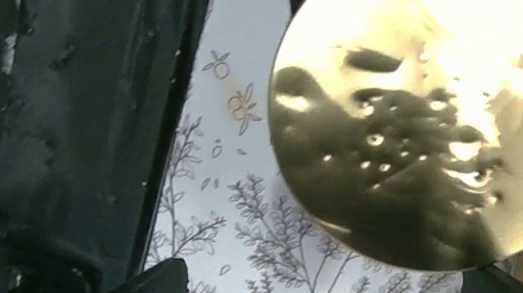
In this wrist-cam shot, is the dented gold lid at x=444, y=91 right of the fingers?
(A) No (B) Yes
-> (B) Yes
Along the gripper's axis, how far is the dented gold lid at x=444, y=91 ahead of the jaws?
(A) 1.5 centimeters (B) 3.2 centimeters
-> (A) 1.5 centimeters
